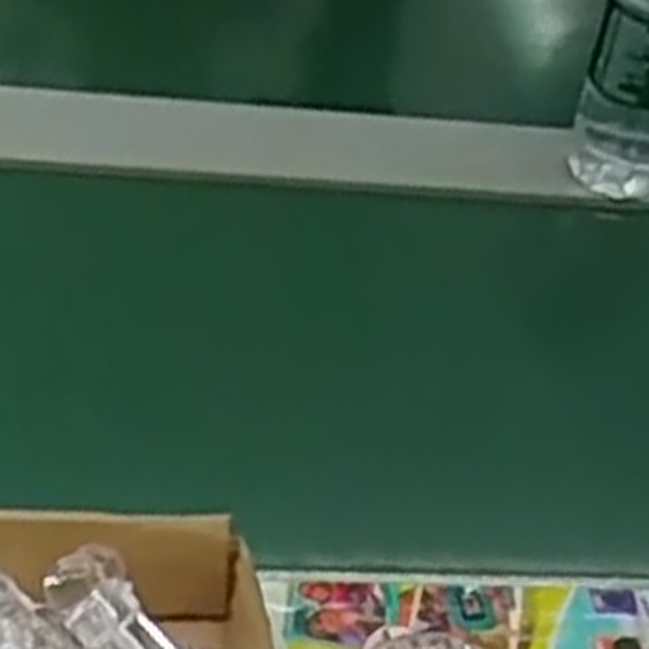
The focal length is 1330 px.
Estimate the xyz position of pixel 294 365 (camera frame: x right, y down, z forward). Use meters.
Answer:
(-0.029, 0.040, 1.271)

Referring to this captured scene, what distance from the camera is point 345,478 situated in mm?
1315

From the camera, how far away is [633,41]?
0.756m

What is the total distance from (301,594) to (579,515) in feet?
2.798

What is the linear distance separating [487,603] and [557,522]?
2.662 ft

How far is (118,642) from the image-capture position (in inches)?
18.15

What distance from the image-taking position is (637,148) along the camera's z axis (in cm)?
80.0

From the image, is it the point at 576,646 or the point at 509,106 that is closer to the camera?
the point at 576,646

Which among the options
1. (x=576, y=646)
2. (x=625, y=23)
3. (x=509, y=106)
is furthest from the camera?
(x=509, y=106)

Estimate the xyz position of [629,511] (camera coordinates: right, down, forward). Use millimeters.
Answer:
(314, 193, 1352)

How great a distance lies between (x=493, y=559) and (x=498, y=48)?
19.76 inches

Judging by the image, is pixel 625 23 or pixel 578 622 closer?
pixel 578 622

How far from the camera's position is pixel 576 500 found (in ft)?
4.423

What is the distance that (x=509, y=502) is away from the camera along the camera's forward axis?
1.349m

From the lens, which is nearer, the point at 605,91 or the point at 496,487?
the point at 605,91

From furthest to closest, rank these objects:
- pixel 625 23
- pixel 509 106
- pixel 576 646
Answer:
pixel 509 106, pixel 625 23, pixel 576 646

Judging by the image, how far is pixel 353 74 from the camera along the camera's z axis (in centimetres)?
136.7

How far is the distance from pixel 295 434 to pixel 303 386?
5.8cm

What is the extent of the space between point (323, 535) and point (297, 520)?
30 millimetres

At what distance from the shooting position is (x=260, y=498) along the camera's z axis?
1.334 m

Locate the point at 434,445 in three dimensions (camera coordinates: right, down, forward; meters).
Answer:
(0.108, 0.119, 1.302)

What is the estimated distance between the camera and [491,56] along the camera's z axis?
122.3 cm

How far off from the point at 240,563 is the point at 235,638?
3.5cm
